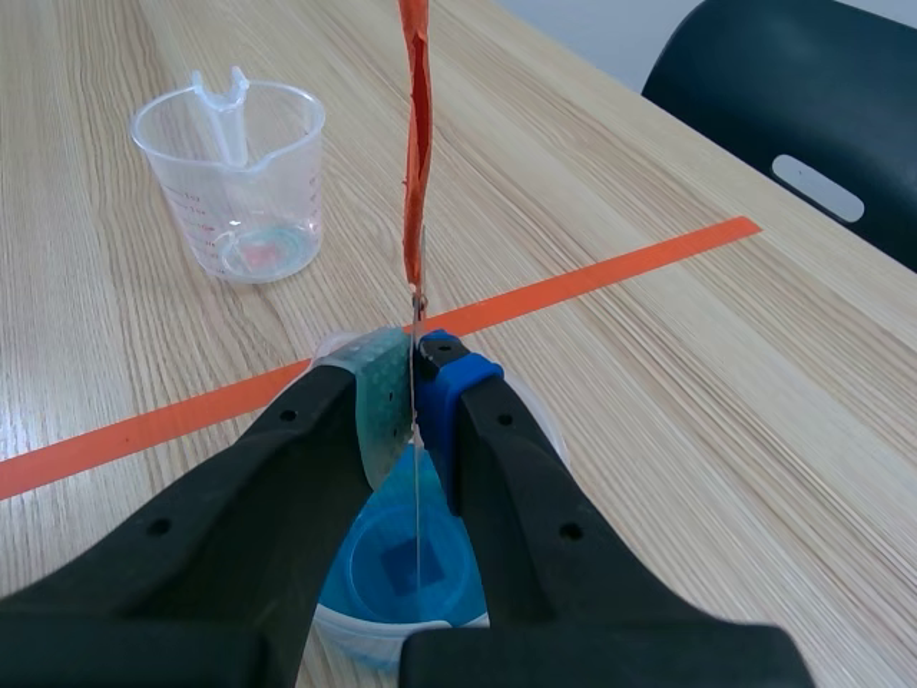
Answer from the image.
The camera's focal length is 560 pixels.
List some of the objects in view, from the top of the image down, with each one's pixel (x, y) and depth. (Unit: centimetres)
- black plastic chair: [830, 85]; 54.0 cm
- clear plastic measuring cup: [238, 169]; 25.6 cm
- orange tape strip: [22, 473]; 23.9 cm

